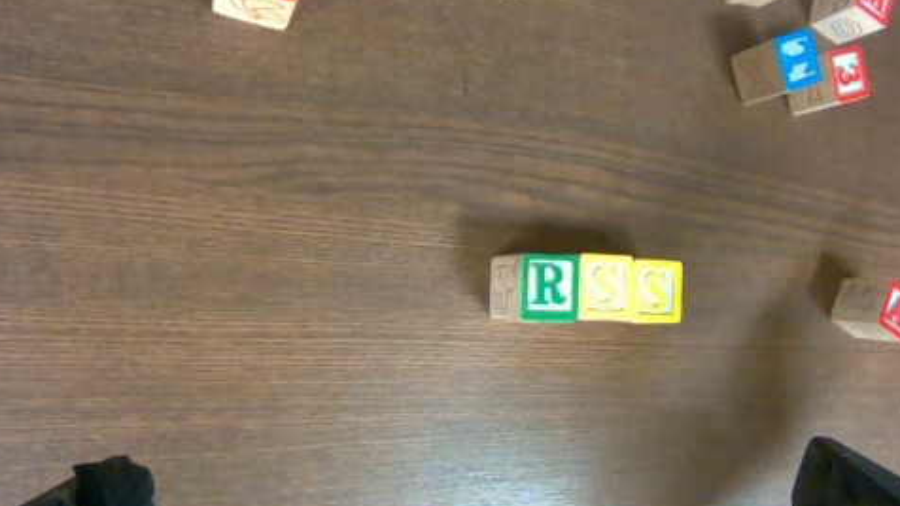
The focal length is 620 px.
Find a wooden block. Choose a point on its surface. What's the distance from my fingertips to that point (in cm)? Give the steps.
Where the fingertips would meet: at (448, 488), depth ≈ 9.5 cm
Wooden block: at (876, 308), depth ≈ 37.0 cm
Ahead = object depth − fingertip depth = 37.0 − 9.5 = 27.5 cm
Right of the fingertips ≈ 25.8 cm
Down from the fingertips ≈ -1.1 cm
Distance = √(ahead² + right² + down²) = √(27.5² + 25.8² + (-1.1)²) = 37.7 cm
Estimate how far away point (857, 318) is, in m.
0.38
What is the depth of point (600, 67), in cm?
32.5
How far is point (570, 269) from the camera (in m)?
0.28
